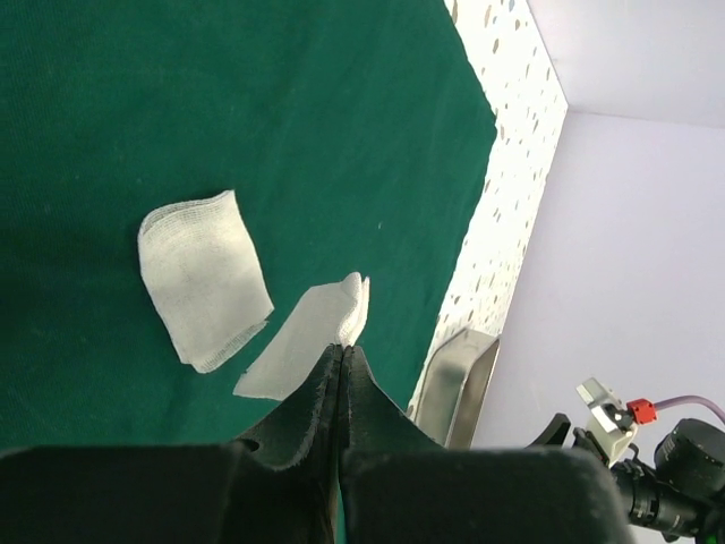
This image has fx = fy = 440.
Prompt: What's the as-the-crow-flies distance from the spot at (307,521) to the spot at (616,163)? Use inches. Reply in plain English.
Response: The spot at (307,521) and the spot at (616,163) are 34.4in apart.

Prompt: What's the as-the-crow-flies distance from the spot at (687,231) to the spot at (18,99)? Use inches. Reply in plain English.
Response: The spot at (687,231) and the spot at (18,99) are 34.6in apart.

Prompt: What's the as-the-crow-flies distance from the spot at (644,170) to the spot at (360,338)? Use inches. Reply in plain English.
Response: The spot at (644,170) and the spot at (360,338) are 27.0in apart.

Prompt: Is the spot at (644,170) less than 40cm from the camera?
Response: no

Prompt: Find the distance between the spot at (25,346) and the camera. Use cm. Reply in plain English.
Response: The spot at (25,346) has a depth from the camera of 12.8cm.

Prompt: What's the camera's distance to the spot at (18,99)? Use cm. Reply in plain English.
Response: The spot at (18,99) sits 11.0cm from the camera.

